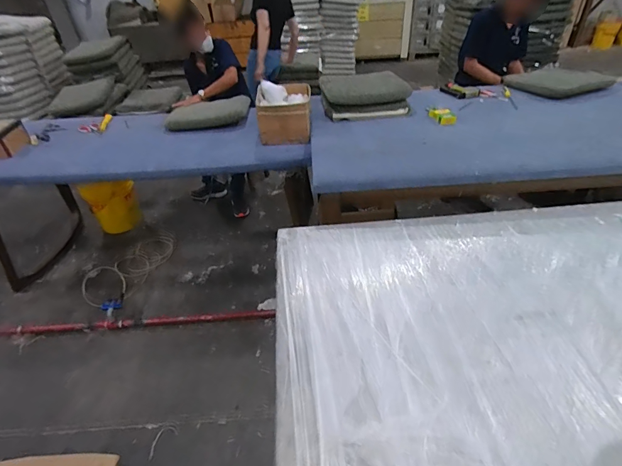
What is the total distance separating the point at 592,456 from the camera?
750mm

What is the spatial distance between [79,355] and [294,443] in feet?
4.80

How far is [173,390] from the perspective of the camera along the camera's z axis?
5.216 ft

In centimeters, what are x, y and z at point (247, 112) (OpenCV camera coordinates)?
(-35.2, -67.5, 206.2)

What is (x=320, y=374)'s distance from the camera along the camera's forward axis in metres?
0.91

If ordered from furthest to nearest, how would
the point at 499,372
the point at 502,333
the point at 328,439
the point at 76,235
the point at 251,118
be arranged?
the point at 76,235 > the point at 251,118 > the point at 502,333 > the point at 499,372 > the point at 328,439

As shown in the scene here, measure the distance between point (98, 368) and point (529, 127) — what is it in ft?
7.46

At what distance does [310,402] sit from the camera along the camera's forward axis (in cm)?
85.8

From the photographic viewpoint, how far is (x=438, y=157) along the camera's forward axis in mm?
1513

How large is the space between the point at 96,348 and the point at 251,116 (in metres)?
1.43

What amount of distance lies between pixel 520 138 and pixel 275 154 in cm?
110.4

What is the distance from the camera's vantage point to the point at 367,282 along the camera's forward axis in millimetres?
1172

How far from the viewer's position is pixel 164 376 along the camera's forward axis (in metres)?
1.63

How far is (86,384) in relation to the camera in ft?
5.35

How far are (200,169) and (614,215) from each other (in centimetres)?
169.4

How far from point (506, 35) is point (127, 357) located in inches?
109.21

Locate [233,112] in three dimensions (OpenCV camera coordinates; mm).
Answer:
(-418, -648, 1988)

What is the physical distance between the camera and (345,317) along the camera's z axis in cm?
105.1

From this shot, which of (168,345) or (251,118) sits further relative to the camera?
(251,118)

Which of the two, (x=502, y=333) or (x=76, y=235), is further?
(x=76, y=235)

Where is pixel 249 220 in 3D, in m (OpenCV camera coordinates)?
(-0.435, -0.090, 2.593)

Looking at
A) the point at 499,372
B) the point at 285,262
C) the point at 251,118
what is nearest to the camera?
the point at 499,372

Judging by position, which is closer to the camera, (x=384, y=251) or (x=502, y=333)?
(x=502, y=333)
